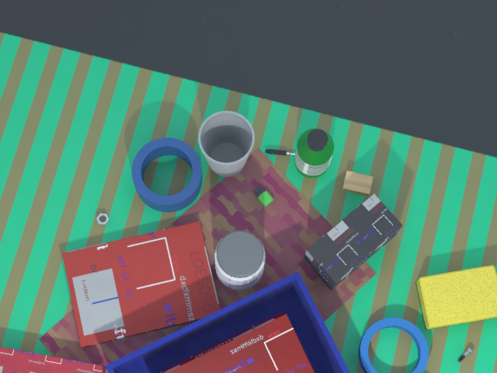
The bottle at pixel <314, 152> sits 1.57m from the camera.
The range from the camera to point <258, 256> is 1.53m.
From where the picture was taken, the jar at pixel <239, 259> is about 1.52m away.
